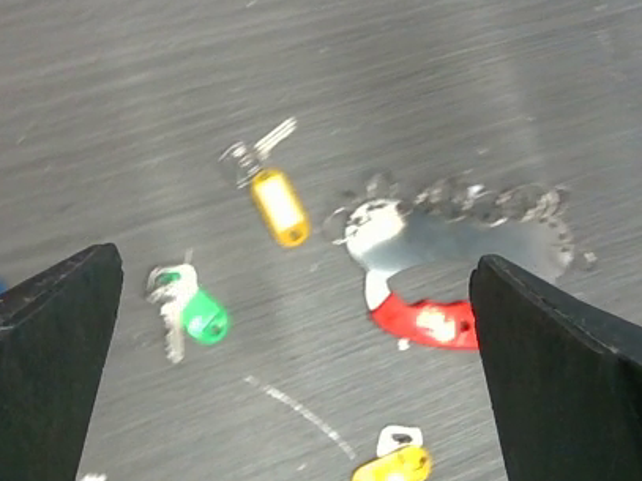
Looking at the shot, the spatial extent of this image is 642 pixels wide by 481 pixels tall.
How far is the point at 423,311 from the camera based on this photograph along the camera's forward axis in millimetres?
381

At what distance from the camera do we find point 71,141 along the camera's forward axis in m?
0.346

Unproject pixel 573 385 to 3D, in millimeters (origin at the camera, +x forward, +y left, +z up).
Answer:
(96, -38, -22)

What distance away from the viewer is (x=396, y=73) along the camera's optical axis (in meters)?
0.394

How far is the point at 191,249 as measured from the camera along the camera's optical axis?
356 mm

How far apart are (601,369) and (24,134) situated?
0.336 metres

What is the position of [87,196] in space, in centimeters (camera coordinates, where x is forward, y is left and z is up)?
(34.5, 13.3, 2.5)

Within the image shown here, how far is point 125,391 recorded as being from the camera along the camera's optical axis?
34.2 centimetres

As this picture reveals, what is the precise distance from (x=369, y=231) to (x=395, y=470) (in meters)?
0.140

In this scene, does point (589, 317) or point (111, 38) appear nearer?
point (589, 317)

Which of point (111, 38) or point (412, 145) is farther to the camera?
point (412, 145)

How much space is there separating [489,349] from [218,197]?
0.250 metres

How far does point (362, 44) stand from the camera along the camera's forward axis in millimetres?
390

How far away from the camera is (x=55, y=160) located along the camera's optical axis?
343 millimetres

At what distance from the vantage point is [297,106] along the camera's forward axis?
377mm

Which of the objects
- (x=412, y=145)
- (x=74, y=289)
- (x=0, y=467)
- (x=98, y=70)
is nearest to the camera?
(x=0, y=467)

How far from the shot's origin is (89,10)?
0.353m

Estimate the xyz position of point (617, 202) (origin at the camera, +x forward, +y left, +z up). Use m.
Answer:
(0.422, -0.201, 0.026)

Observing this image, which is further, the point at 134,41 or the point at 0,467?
the point at 134,41

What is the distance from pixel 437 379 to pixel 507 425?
26.3cm

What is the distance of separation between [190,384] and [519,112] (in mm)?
272

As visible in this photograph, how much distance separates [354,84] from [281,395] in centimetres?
19.4

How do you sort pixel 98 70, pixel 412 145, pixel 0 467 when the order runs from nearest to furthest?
1. pixel 0 467
2. pixel 98 70
3. pixel 412 145
